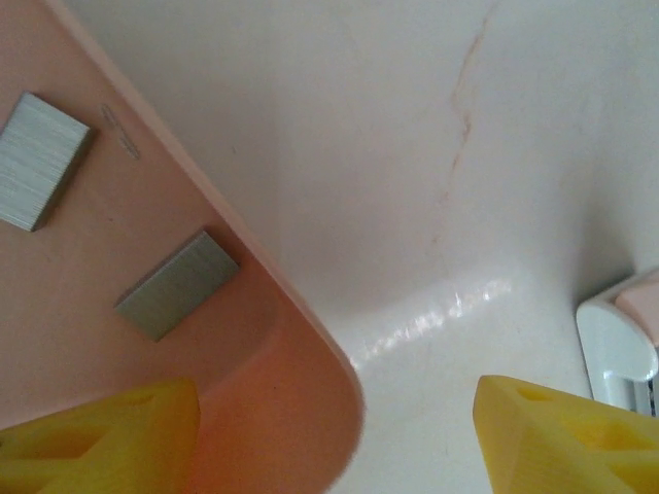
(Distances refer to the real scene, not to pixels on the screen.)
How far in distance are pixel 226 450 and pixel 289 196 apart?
0.062 m

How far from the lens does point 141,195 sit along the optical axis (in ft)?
0.292

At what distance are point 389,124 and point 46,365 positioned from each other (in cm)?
9.9

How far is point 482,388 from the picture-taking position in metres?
0.089

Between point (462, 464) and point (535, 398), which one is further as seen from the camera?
point (462, 464)

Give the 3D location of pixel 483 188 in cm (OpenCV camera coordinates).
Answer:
(4.2, -1.6, 11.1)

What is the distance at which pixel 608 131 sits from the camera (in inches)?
4.57

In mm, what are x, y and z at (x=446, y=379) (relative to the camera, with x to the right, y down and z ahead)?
(36, 41, 125)

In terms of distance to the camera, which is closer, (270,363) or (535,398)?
(535,398)

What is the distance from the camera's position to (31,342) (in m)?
0.090

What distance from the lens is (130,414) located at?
0.073 meters

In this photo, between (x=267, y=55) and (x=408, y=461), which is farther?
(x=408, y=461)

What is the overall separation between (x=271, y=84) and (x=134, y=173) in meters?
0.036

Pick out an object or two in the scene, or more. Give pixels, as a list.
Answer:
- salmon-pink tray (310, 413)

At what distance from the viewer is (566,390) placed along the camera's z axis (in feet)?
0.457

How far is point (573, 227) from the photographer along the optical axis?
12.2cm

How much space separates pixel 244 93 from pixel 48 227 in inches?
2.03

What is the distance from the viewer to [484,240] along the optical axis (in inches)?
4.54
